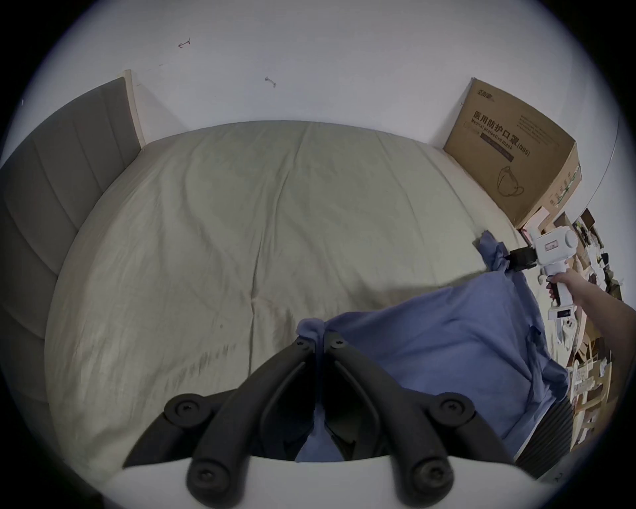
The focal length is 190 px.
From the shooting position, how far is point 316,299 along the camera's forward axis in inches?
8.71

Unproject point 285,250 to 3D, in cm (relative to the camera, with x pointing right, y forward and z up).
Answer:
(-4.5, 25.7, 0.7)

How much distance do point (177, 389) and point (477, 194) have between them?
936 mm

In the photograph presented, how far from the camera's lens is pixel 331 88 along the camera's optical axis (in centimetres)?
54.4

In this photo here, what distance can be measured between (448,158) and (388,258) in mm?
857

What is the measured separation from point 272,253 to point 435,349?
25.8 centimetres

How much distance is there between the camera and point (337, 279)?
24.1 cm

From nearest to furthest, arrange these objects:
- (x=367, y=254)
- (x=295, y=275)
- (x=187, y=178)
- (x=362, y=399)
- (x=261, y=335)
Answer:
(x=362, y=399)
(x=261, y=335)
(x=295, y=275)
(x=367, y=254)
(x=187, y=178)

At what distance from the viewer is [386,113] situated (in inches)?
25.43

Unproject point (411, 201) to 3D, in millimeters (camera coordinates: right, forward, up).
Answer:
(207, 378, 119)

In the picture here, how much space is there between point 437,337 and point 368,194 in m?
0.290

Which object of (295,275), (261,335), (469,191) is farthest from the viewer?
(469,191)

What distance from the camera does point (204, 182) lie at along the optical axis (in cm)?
32.9

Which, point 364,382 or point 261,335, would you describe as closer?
point 364,382

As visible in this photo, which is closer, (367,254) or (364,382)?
(364,382)

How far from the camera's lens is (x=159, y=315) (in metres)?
0.174

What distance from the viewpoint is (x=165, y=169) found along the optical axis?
1.174ft

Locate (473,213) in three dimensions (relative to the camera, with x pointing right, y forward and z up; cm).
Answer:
(45.4, 42.0, 12.3)

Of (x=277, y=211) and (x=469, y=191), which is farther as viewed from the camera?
(x=469, y=191)

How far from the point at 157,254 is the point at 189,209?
0.101 m

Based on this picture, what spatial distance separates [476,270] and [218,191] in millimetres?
532

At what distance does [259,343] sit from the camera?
0.183 metres

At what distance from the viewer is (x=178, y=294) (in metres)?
0.195
